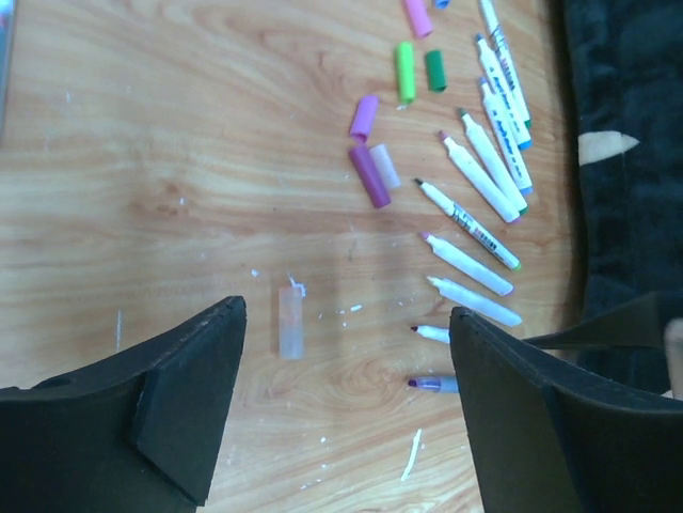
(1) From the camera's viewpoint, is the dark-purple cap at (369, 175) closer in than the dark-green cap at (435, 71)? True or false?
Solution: true
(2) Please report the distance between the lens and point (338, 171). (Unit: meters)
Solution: Approximately 0.26 m.
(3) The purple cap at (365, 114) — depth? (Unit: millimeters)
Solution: The depth is 271 mm.
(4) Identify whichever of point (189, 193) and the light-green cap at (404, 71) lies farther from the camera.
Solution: The light-green cap at (404, 71).
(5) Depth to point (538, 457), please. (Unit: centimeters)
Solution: Depth: 8 cm.
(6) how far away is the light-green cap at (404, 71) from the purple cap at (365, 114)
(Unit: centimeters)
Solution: Roughly 6 cm.
